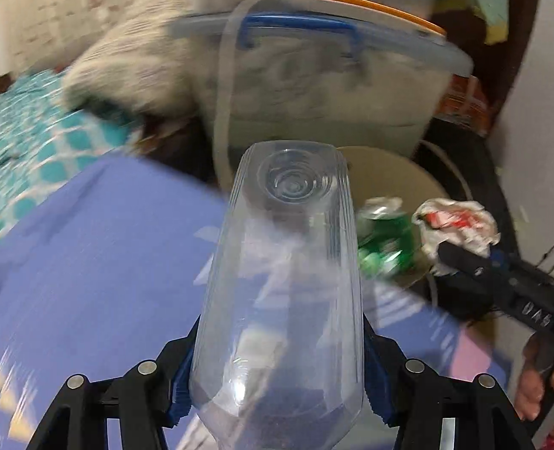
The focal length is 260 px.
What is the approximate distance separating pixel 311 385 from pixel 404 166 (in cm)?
35.0

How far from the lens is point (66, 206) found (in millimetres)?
298

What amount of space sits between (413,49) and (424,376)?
1.156 ft

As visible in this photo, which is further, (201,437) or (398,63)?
(398,63)

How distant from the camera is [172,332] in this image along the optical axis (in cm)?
19.4

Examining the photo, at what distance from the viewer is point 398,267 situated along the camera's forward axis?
279mm

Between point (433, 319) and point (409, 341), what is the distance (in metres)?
0.030

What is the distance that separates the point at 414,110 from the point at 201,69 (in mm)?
349

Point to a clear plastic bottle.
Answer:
[284,282]

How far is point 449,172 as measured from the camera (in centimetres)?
60.8

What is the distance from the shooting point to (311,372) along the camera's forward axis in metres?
0.071

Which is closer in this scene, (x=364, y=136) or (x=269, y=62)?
(x=269, y=62)

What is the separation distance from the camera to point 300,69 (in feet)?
1.084

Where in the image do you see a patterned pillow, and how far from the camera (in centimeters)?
(130, 65), 36.6 centimeters

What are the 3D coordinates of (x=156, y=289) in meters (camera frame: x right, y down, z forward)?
(-0.113, 0.058, 0.221)

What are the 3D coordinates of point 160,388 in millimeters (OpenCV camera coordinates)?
(-36, 49, 63)

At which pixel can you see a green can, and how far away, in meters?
(387, 239), 0.287 meters

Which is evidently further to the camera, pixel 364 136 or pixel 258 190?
pixel 364 136

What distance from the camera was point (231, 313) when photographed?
85 millimetres

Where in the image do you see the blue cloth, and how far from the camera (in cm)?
(75, 274), 23.3 cm

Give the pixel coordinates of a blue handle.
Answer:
(303,21)

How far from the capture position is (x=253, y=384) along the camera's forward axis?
0.225 ft
